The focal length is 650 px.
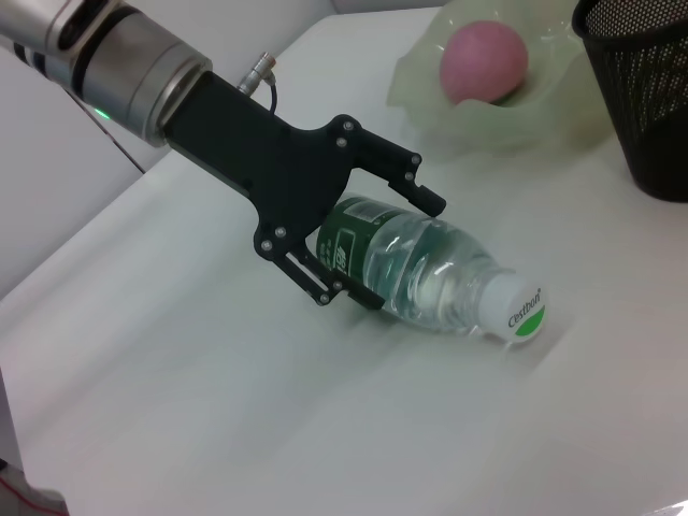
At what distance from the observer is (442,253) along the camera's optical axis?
1.065 ft

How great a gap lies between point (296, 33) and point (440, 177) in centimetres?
56.0

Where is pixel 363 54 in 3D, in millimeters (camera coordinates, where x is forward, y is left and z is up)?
(751, -15, 236)

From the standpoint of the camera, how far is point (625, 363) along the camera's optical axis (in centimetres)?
29.8

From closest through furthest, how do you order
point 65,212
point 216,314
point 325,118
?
point 216,314
point 325,118
point 65,212

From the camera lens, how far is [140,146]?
2.857 ft

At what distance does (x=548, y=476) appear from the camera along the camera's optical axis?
0.915 ft

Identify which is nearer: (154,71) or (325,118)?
(154,71)

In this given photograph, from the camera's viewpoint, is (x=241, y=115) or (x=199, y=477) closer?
(x=241, y=115)

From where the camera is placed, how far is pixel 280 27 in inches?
36.97

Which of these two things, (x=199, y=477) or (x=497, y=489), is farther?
(x=199, y=477)

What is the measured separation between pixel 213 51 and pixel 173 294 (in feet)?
1.45

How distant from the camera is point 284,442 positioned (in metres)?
0.38

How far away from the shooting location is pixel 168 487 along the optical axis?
1.319 ft

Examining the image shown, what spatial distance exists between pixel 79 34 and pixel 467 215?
25.4 centimetres

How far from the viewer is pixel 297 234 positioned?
32.3cm

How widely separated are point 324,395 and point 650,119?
9.04 inches

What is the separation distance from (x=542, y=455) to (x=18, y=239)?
2.391 feet

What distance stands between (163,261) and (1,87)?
322mm

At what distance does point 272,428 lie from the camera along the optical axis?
0.39 m

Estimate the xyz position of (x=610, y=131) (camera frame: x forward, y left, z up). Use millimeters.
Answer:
(419, -165, 82)

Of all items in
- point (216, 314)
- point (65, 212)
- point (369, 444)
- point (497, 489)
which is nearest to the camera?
point (497, 489)

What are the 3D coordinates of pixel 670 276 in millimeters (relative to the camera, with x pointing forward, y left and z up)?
(318, -154, -8)
